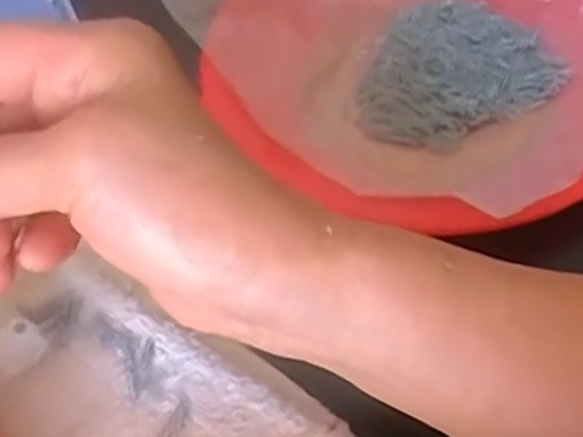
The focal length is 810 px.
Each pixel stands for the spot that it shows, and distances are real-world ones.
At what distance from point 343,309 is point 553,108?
0.24 metres

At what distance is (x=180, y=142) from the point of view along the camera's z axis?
23.4 cm

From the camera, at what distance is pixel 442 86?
0.44 metres

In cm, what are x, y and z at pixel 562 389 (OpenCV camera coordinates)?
(9.2, 5.8, 26.2)

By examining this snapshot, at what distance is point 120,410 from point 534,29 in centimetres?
31.9

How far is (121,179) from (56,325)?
0.463ft

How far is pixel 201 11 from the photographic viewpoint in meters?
0.44

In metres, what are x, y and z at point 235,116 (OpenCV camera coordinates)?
(-0.028, -0.052, 0.433)

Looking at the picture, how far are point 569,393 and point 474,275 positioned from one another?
51 mm

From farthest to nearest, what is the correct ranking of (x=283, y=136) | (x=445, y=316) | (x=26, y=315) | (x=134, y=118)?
1. (x=283, y=136)
2. (x=26, y=315)
3. (x=445, y=316)
4. (x=134, y=118)

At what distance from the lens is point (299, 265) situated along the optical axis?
0.24 m

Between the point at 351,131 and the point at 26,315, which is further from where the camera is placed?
the point at 351,131

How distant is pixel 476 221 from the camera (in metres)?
0.36

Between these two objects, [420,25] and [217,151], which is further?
[420,25]

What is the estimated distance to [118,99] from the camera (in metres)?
0.23

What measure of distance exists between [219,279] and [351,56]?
25.6 cm

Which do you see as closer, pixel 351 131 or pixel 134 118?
pixel 134 118

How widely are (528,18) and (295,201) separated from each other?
28.7cm

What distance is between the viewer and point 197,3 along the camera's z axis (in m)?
0.44

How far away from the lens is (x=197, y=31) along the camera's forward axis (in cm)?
43.5

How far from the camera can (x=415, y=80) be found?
1.469 ft

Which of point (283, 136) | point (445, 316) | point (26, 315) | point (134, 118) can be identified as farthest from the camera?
point (283, 136)

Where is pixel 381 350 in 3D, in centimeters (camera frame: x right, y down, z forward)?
(3.0, 4.3, 26.2)
